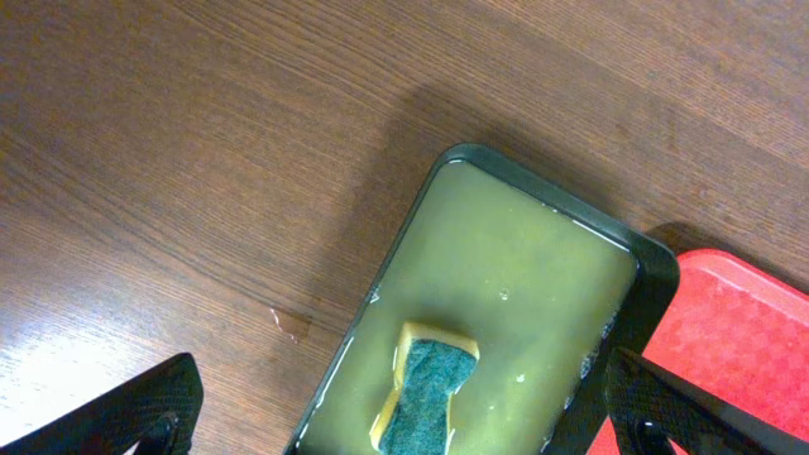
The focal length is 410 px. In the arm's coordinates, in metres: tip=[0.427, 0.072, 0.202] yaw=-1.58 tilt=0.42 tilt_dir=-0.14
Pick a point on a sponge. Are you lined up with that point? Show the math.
Sponge: at (436, 358)
Where the gripper would land: (387, 264)
Gap right in the image ≈ 0.035 m
Gap up in the image ≈ -0.064 m
Image right, in the arm's axes = (cos(yaw), sin(yaw)) = (cos(-1.58), sin(-1.58)) = (-0.009, -1.000)
Image up, in the arm's axes = (-sin(yaw), cos(yaw)) = (1.000, -0.009)
Move = gap right × image right + gap up × image up = 0.035 × (-0.009, -1.000) + (-0.064) × (1.000, -0.009) = (-0.064, -0.034) m
New position = tip + move = (0.427, 0.072) + (-0.064, -0.034) = (0.363, 0.038) m
Length of the move = √((-0.064)² + (-0.034)²) = 0.072 m
Lined up (within 0.02 m)? 0.072 ≥ 0.02, so no
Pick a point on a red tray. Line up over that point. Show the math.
Red tray: at (728, 341)
Where the gripper would land: (387, 264)
Gap right in the image ≈ 0.275 m
Gap up in the image ≈ -0.063 m
Image right, in the arm's axes = (cos(yaw), sin(yaw)) = (cos(-1.58), sin(-1.58)) = (-0.009, -1.000)
Image up, in the arm's axes = (-sin(yaw), cos(yaw)) = (1.000, -0.009)
Move = gap right × image right + gap up × image up = 0.275 × (-0.009, -1.000) + (-0.063) × (1.000, -0.009) = (-0.065, -0.274) m
New position = tip + move = (0.427, 0.072) + (-0.065, -0.274) = (0.362, -0.202) m
Length of the move = √((-0.065)² + (-0.274)²) = 0.282 m
Lined up before the move (within 0.02 m)? 0.282 ≥ 0.02, so no
